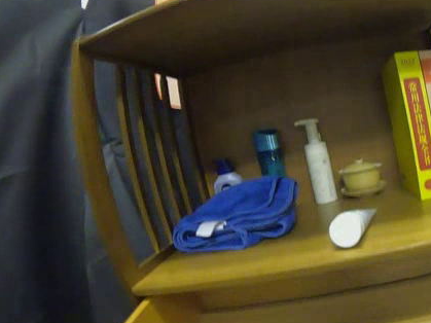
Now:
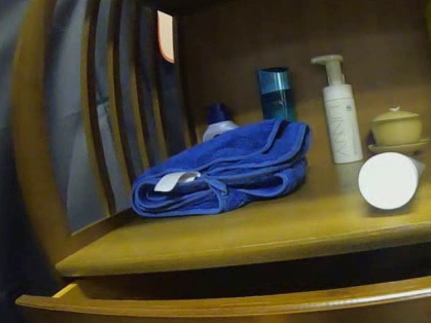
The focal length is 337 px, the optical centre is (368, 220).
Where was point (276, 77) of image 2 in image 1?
[268, 139]
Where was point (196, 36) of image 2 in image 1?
[200, 99]
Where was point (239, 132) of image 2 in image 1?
[247, 188]
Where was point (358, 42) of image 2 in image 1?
[330, 102]
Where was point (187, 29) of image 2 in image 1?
[191, 92]
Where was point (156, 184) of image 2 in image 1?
[197, 230]
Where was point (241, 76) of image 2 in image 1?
[238, 133]
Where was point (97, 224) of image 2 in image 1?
[153, 258]
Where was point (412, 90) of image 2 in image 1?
[373, 141]
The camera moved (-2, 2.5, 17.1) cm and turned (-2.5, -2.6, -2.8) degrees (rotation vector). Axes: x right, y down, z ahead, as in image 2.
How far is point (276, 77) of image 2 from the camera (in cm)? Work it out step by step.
Match in image 1: (268, 139)
Lens distortion: too large to triangulate
Depth: about 44.2 cm
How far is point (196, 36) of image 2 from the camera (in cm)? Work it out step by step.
Match in image 1: (200, 99)
Lens distortion: too large to triangulate
Depth: about 44.7 cm
